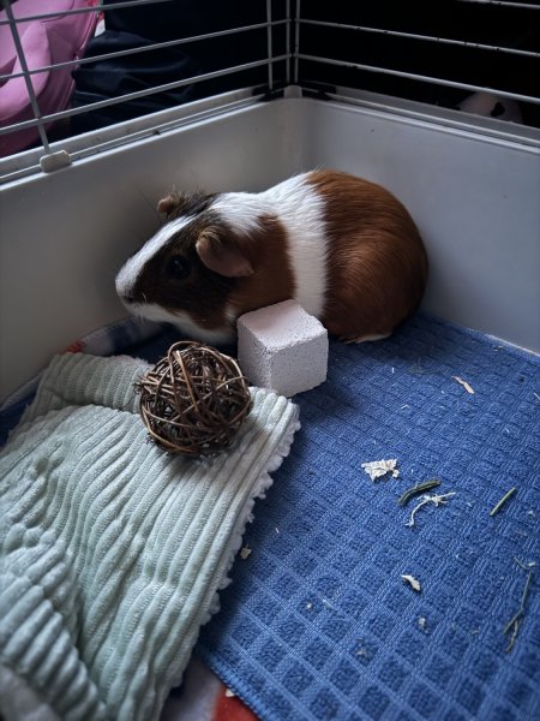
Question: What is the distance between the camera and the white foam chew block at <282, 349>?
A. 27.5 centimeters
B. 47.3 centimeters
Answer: B

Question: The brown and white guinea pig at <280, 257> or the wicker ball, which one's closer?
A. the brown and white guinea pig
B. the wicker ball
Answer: B

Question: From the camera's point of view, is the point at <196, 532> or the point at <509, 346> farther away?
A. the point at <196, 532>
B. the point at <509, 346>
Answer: B

